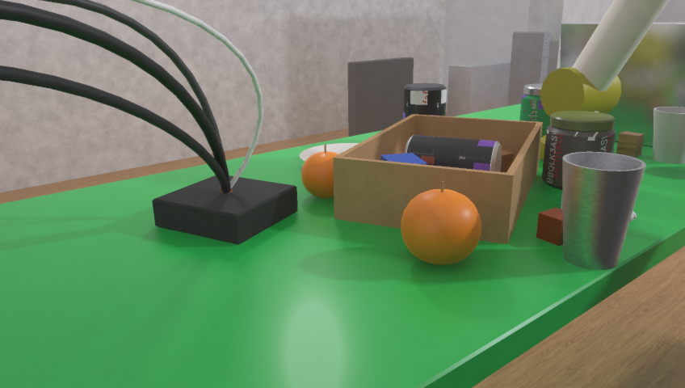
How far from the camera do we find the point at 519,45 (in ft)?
6.809

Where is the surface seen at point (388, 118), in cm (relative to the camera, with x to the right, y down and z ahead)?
(28.8, -47.7, 347.7)

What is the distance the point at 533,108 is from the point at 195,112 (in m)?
0.651

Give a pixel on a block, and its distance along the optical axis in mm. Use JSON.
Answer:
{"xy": [551, 226], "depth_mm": 572}

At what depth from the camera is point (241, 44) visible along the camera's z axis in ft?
11.469

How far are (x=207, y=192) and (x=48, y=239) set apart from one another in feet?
0.584

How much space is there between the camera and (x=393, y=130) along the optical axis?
2.597ft

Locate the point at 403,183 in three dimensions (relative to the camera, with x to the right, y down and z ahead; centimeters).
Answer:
(6.7, -1.1, 60.4)

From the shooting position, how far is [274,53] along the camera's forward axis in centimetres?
366.5

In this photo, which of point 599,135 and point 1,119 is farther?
point 1,119

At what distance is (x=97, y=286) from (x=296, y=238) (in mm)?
203

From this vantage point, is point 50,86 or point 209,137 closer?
point 50,86

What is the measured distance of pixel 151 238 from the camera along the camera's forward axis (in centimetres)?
60.4

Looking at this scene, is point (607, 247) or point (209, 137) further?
point (209, 137)

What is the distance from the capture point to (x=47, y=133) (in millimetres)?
2888

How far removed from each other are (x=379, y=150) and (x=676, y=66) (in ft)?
1.736

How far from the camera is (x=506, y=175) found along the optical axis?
0.555 metres

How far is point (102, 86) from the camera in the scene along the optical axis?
9.884 ft
